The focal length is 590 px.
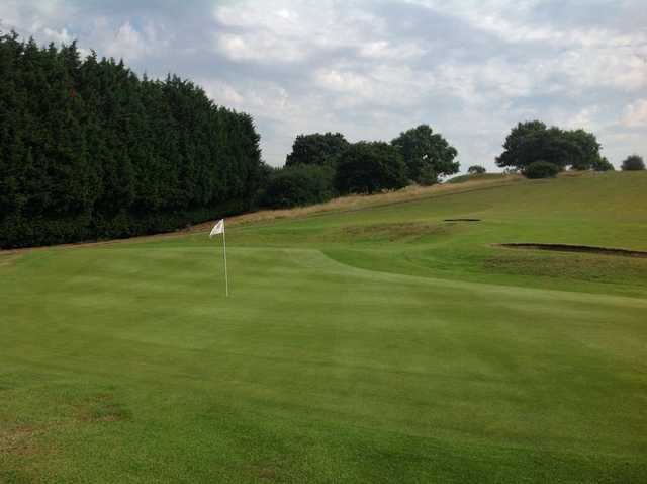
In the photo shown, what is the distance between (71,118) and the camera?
1612 inches

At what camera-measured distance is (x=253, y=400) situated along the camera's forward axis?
6.88 meters

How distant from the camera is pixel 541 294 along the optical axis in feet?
49.4

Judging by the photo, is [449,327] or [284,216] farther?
[284,216]

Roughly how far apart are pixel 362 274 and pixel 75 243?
30916 mm

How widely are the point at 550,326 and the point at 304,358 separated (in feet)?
15.8

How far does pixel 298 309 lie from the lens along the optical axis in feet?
41.3

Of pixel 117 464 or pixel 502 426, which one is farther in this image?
pixel 502 426

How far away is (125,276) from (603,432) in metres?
15.6

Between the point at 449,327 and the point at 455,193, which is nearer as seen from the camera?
the point at 449,327

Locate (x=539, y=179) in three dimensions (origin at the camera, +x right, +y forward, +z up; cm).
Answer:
(2515, 6912, 724)

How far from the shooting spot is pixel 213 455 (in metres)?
5.29

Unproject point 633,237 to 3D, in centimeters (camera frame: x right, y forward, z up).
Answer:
(1409, 2698, 21)

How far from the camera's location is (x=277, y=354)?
29.5 ft

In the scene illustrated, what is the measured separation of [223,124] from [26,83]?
2540 centimetres

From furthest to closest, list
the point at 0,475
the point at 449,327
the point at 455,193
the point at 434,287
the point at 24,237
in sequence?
1. the point at 455,193
2. the point at 24,237
3. the point at 434,287
4. the point at 449,327
5. the point at 0,475

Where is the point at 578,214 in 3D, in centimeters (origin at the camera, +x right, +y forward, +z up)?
(1849, 4297, 201)

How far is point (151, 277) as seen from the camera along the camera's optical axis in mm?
18203

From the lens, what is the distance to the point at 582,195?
5406 cm

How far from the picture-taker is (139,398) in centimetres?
692

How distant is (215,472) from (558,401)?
158 inches

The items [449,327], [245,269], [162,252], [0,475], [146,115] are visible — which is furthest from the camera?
[146,115]

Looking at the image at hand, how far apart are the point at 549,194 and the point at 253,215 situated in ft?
96.7
